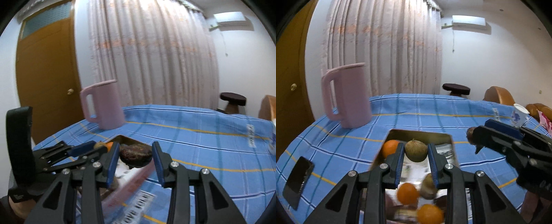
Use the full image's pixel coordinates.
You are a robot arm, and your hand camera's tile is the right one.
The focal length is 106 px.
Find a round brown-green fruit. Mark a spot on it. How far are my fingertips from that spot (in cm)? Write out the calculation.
Where the fingertips would meet: pixel (414, 146), depth ≈ 13.1 cm
Round brown-green fruit: pixel (416, 151), depth ≈ 11.3 cm
Ahead = object depth - fingertip depth = 11.3 - 13.1 = -1.8 cm
Right of the fingertips ≈ 0.2 cm
Down from the fingertips ≈ 0.1 cm
Total distance = √(ahead² + right² + down²) = √((-1.8)² + 0.2² + 0.1²) = 1.8 cm
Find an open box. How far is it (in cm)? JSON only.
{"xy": [447, 138], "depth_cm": 24.1}
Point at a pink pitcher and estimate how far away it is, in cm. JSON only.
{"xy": [348, 96], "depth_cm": 28.1}
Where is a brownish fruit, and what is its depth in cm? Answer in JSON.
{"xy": [428, 187], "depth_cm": 13.0}
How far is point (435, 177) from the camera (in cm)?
7.2
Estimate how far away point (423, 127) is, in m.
0.34
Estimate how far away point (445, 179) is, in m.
0.07
